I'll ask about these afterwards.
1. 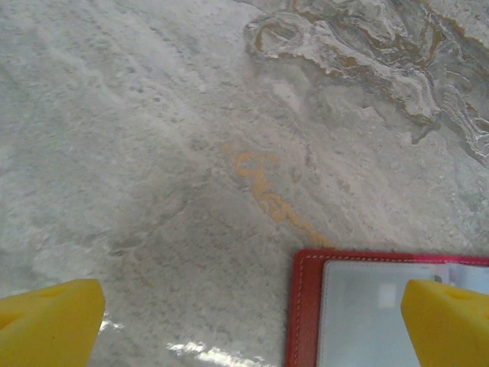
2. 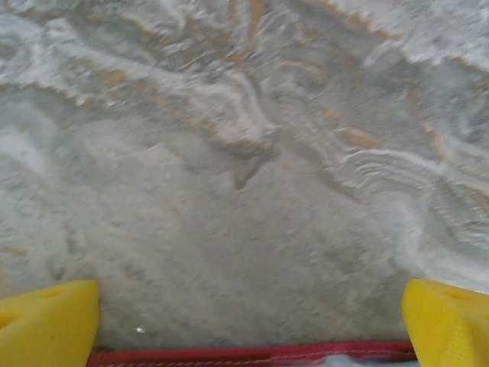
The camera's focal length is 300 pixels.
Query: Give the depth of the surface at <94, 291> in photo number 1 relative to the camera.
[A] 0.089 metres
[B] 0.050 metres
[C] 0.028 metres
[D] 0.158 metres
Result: [A] 0.089 metres
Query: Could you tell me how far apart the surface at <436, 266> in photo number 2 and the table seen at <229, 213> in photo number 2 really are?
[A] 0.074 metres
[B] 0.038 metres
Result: [A] 0.074 metres
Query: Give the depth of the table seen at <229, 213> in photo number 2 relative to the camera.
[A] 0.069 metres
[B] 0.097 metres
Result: [B] 0.097 metres
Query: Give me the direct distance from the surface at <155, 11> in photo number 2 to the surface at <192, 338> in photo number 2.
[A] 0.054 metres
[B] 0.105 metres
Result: [B] 0.105 metres
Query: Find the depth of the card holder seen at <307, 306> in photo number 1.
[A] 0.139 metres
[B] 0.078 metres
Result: [A] 0.139 metres
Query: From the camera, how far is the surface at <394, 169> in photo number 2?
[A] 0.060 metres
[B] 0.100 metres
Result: [B] 0.100 metres
